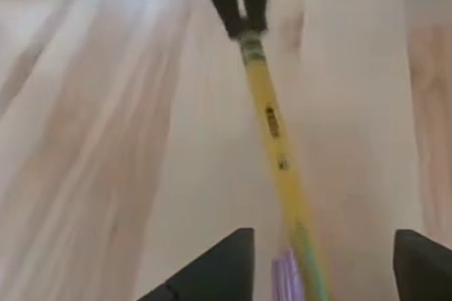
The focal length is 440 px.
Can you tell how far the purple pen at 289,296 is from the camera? 0.125 m.
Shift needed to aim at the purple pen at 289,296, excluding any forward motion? 0.009 m to the left, then 0.022 m down.
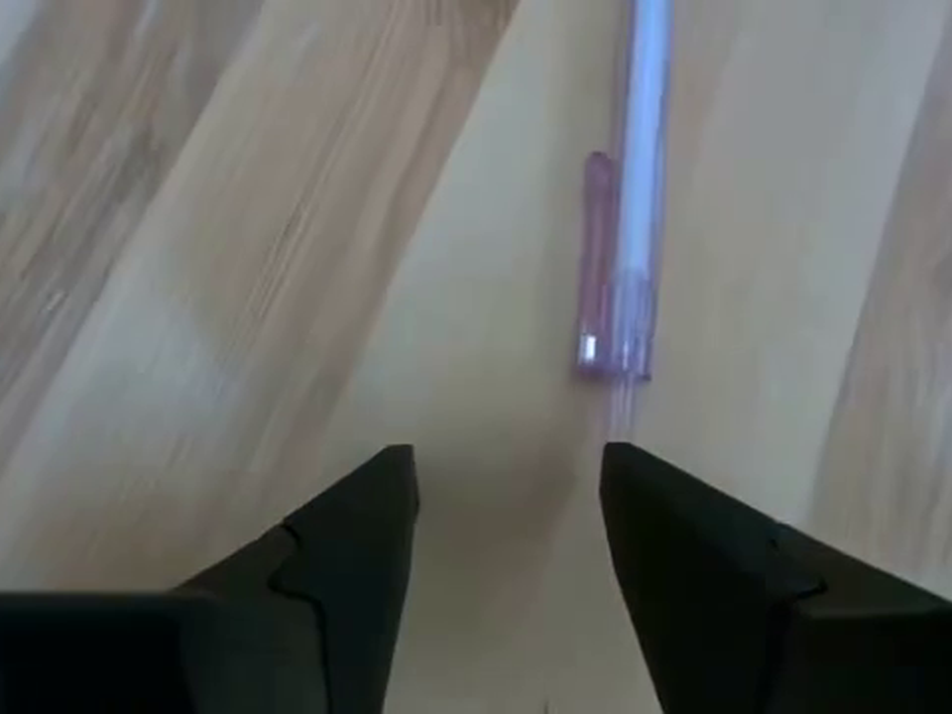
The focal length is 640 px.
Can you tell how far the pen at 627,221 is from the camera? 0.123 m.
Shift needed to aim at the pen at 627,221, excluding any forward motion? 0.023 m to the right, then 0.039 m up.
